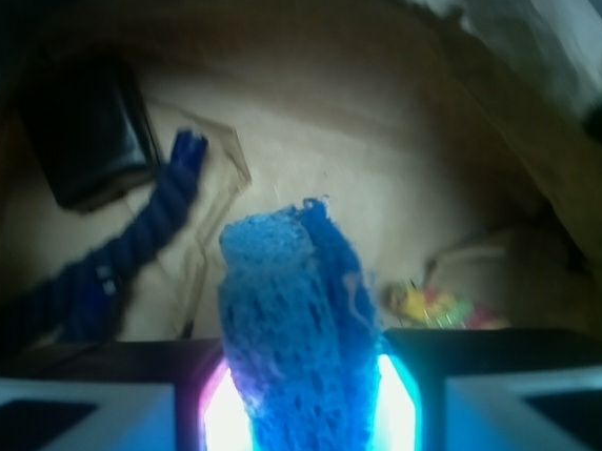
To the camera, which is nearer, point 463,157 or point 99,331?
point 99,331

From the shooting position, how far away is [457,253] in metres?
0.168

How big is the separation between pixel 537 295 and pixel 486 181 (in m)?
0.062

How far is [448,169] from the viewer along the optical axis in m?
0.170

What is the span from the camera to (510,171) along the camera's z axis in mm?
170

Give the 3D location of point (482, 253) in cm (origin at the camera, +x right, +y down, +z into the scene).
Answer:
(8.9, 1.4, 16.8)

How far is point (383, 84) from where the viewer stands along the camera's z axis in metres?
0.151

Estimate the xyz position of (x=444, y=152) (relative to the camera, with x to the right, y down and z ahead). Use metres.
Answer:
(0.069, -0.035, 0.168)

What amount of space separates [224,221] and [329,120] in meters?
0.066

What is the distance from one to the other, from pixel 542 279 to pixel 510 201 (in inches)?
1.64

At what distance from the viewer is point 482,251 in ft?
0.550

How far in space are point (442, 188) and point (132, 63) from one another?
0.148 metres

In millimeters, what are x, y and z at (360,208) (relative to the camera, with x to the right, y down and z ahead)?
(28, -8, 164)

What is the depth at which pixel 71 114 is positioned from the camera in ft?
0.401

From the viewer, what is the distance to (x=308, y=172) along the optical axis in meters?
0.160

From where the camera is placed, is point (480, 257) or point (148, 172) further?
point (480, 257)

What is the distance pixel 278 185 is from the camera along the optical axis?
15.8cm

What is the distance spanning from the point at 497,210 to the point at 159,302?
16.7 cm

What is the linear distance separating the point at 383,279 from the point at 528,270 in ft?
0.241

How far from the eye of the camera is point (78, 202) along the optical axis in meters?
0.128

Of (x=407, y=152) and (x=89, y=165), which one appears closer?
(x=89, y=165)
